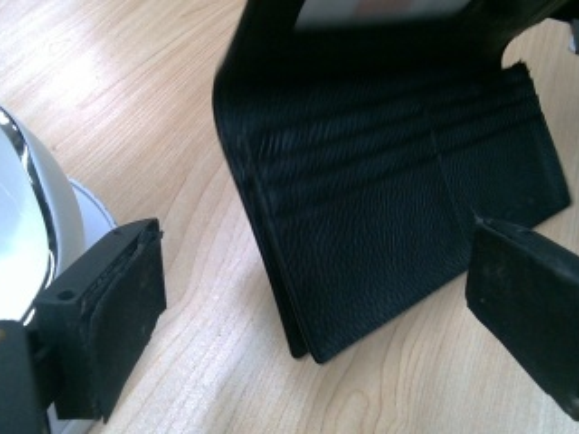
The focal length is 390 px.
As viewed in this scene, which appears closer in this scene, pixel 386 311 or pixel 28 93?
pixel 386 311

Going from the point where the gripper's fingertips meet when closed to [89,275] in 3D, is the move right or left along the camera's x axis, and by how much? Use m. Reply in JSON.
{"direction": "left", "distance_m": 0.041}

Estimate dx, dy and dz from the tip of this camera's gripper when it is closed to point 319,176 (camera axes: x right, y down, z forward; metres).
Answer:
(0.006, -0.023, 0.039)

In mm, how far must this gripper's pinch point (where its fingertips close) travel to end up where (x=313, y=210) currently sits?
39

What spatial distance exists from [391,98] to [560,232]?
13.4 centimetres

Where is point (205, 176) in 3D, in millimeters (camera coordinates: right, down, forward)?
(-49, -24, 227)

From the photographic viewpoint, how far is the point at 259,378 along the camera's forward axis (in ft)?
0.568

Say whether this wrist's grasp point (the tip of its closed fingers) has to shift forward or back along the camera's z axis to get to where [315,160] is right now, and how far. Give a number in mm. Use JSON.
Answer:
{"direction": "forward", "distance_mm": 38}

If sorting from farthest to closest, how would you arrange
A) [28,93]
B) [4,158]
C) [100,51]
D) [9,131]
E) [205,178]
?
[100,51], [28,93], [205,178], [4,158], [9,131]

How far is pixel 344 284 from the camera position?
0.157m

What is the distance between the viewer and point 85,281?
68 millimetres

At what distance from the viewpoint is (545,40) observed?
318 millimetres

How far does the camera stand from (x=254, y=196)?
0.140m

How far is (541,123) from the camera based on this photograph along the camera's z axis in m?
0.230

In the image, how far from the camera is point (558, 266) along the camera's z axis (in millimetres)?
72

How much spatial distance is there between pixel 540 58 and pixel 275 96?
10.44 inches

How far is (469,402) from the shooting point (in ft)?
0.575

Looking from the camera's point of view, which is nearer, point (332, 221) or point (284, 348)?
point (332, 221)

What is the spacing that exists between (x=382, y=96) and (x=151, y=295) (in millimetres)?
130

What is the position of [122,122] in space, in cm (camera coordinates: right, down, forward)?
(-10.6, -6.0, 24.3)

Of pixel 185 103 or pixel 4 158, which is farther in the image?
pixel 185 103

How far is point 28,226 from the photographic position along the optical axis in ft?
0.558

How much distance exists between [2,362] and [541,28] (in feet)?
1.336

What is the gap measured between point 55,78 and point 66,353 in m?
0.257

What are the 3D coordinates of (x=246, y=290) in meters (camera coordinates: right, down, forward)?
(-0.021, 0.036, 0.194)

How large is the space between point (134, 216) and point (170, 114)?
0.077m

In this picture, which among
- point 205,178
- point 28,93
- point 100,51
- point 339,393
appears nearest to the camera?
point 339,393
